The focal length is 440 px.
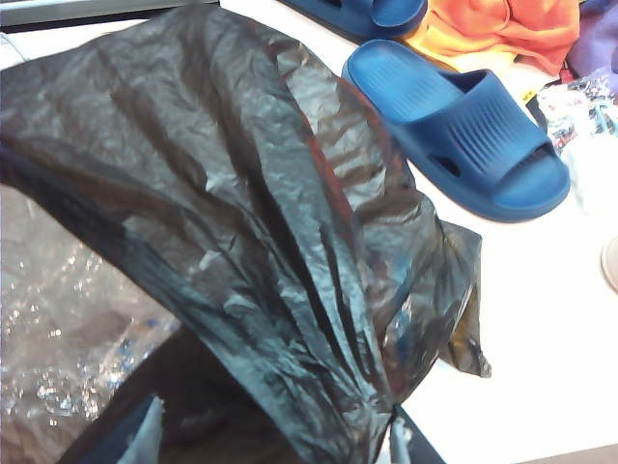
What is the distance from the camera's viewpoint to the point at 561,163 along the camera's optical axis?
445mm

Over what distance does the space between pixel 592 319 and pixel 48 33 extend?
703 millimetres

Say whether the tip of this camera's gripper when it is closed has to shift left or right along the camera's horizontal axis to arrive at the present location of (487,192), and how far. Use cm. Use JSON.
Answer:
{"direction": "right", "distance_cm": 18.3}

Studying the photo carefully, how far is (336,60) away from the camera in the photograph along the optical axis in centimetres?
53.1

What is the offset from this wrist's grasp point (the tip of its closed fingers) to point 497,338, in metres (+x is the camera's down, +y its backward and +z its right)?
(0.064, -0.319, 0.181)

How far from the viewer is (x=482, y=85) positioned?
427mm

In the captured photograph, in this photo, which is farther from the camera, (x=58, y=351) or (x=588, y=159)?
(x=588, y=159)

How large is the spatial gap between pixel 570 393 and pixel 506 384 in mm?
57

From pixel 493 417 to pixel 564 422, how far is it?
62 millimetres

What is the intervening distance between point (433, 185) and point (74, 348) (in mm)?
366

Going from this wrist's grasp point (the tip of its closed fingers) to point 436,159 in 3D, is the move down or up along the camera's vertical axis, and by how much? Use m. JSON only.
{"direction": "up", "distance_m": 0.111}

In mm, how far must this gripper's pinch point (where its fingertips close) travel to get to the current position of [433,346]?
196

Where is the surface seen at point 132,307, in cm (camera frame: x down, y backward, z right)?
(5.7, -32.7, -13.5)

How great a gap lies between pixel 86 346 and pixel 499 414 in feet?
1.127

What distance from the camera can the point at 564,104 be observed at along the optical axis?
0.478 meters

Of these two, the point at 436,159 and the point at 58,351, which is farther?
the point at 436,159

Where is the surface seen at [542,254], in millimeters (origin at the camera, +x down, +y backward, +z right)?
(24, -447, 231)

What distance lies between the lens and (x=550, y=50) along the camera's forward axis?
1.667ft

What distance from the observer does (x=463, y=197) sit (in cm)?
45.7

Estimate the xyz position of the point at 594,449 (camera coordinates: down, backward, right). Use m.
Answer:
(0.189, -0.378, 0.242)

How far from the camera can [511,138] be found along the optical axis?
0.436 meters

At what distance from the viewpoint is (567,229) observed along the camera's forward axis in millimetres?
458

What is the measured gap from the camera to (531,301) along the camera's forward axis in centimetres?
42.9

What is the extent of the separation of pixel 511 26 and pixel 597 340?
1.152 feet
